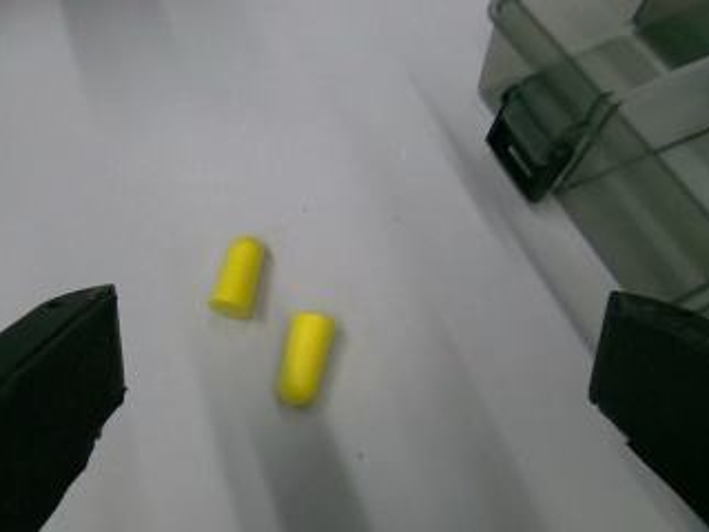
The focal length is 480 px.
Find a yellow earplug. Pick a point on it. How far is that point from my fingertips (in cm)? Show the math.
Where the fingertips would meet: at (345, 294), depth ≈ 11.2 cm
Yellow earplug: at (313, 326), depth ≈ 13.5 cm
Forward = object depth - fingertip depth = 13.5 - 11.2 = 2.3 cm
Right of the fingertips ≈ -0.7 cm
Down from the fingertips ≈ 1.1 cm
Total distance = √(forward² + right² + down²) = √(2.3² + (-0.7)² + 1.1²) = 2.6 cm
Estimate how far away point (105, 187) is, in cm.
17.4
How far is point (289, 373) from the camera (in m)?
0.13
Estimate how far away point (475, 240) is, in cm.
15.0
